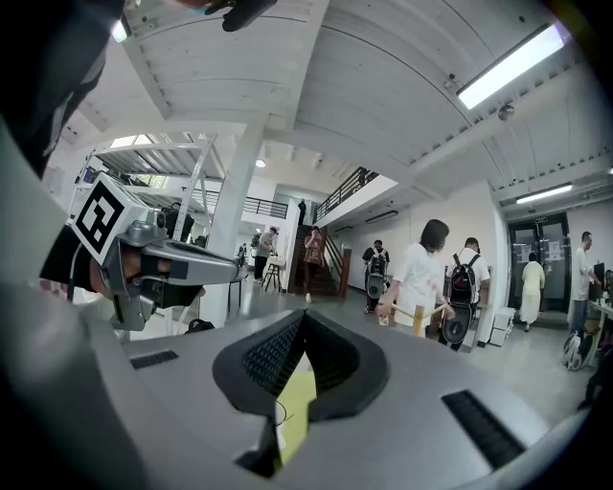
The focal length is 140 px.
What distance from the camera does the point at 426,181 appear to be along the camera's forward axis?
215.2 cm

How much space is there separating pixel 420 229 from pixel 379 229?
1502 mm

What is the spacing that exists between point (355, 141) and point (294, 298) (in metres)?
3.069

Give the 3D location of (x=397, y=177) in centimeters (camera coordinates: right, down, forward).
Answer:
(150.3, -111.2, 209.6)

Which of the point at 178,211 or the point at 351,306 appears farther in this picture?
the point at 351,306

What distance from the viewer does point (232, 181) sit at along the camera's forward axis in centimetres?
133.8

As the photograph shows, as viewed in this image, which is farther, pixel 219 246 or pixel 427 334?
pixel 427 334

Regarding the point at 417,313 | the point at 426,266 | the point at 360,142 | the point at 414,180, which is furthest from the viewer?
the point at 414,180

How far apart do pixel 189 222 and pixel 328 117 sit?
1.957m

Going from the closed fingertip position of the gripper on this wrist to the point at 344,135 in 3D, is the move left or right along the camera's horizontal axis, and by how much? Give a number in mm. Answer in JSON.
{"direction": "right", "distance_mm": 517}

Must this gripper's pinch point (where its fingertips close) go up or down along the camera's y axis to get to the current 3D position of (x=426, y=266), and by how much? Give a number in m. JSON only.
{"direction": "down", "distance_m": 0.130}

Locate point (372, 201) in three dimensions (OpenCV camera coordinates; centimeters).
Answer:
(149.2, -98.8, 318.7)

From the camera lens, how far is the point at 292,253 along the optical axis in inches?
133.45

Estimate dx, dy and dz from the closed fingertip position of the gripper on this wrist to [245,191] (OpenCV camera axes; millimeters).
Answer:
(-700, -629, 1387)

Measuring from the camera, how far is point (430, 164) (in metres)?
1.616

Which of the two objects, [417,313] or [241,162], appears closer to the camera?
[417,313]

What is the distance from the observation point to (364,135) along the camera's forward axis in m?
1.693

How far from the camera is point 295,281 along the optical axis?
11.699 feet

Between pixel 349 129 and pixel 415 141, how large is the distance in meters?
0.966

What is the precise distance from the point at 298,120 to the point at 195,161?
1395 mm

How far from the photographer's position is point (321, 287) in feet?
12.352

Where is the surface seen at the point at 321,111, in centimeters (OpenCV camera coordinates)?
(15.5, -164.5, 143.0)

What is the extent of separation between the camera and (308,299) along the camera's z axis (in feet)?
9.581

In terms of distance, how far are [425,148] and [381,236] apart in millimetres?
3008

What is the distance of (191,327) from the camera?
30.75 inches

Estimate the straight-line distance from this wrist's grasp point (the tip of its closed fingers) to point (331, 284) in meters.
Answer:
3.965

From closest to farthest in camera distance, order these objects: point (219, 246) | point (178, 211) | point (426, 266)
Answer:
1. point (178, 211)
2. point (426, 266)
3. point (219, 246)
